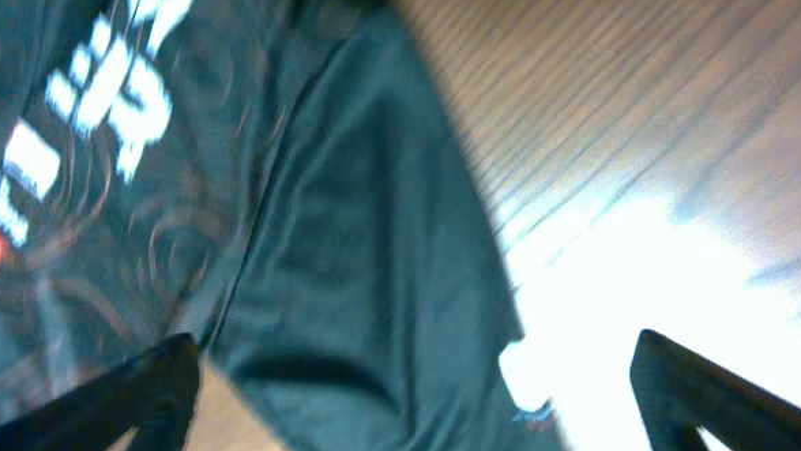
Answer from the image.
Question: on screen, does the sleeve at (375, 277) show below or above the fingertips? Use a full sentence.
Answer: The sleeve at (375, 277) appears above the fingertips in the picture.

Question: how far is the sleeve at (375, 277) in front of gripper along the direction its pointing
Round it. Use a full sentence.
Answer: Along the tool axis, the sleeve at (375, 277) sits beyond the tool tip by 0.11 m.

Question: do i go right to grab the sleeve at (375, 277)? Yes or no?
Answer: No

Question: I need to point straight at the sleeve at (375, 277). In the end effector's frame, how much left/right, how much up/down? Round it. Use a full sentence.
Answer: Aligning the claw with the sleeve at (375, 277) in the gripper's own frame takes 0.02 m left and 0.05 m down.

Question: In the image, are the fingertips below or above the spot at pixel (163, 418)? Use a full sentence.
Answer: In the image, the fingertips are above the spot at pixel (163, 418).

